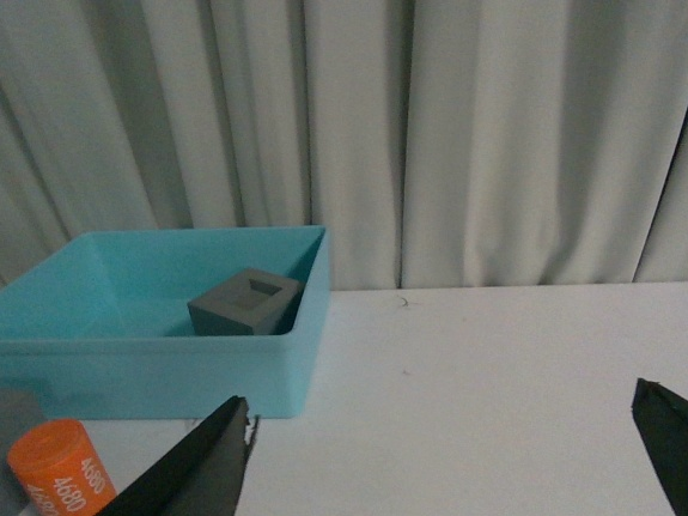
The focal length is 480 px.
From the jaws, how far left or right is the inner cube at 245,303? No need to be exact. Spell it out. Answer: fifteen centimetres left
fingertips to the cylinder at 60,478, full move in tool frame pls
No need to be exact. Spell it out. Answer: twenty-three centimetres left, then twenty centimetres down, then fourteen centimetres forward
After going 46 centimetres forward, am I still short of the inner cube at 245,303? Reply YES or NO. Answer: NO
